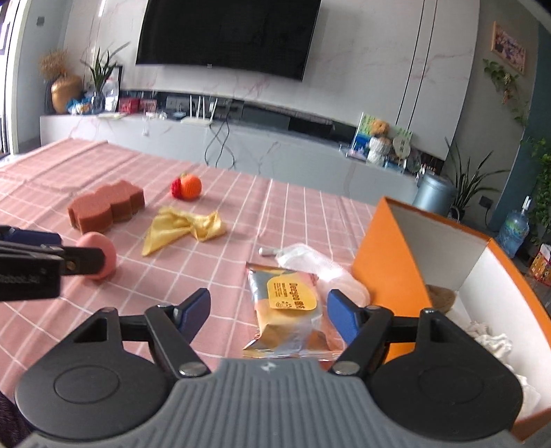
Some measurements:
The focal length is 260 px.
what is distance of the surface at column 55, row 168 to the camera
0.448 m
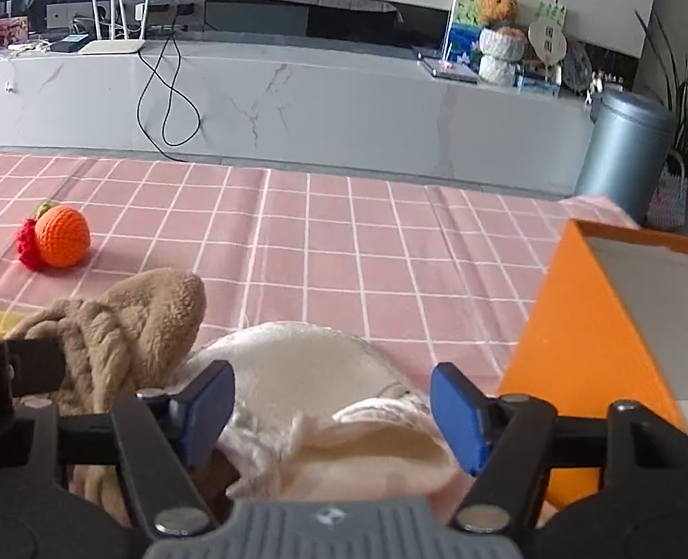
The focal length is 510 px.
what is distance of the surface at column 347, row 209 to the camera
0.440 m
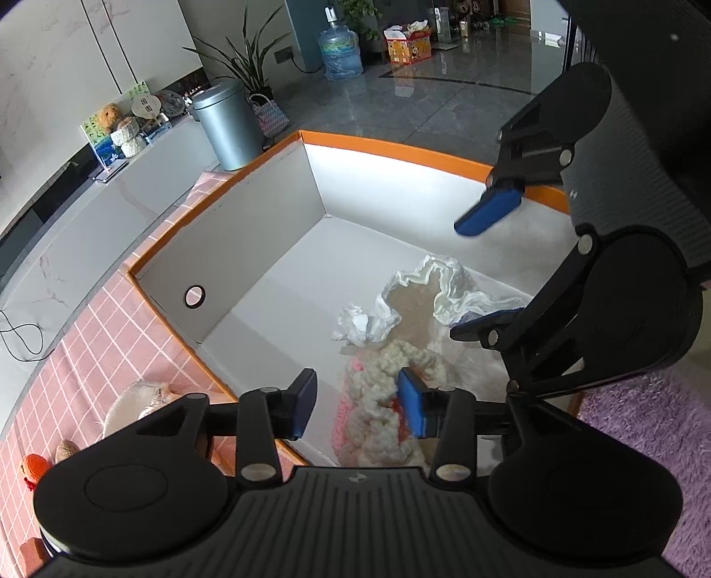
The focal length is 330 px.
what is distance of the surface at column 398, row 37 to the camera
1.866 m
